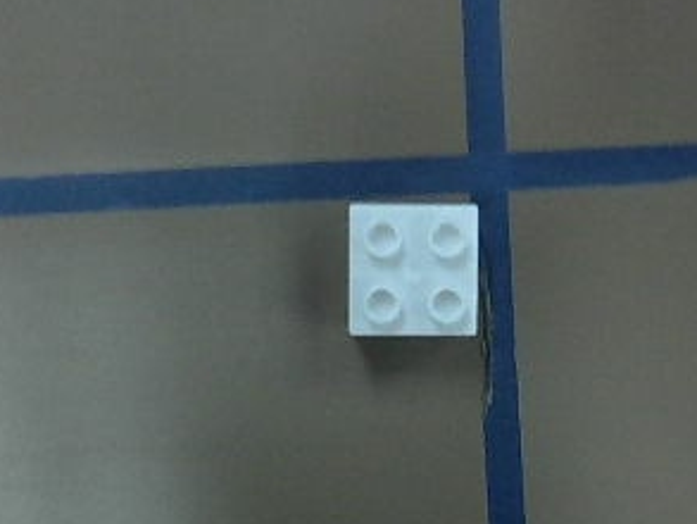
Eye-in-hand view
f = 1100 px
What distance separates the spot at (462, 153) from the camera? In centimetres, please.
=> Its depth is about 28.9 cm.
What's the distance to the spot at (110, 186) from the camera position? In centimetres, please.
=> Approximately 28.8 cm.
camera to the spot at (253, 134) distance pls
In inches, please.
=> Approximately 11.3 in.
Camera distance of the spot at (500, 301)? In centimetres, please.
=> Roughly 29.1 cm.
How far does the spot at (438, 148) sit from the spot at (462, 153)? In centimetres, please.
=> Just about 0.6 cm.
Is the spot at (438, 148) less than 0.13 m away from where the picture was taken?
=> no
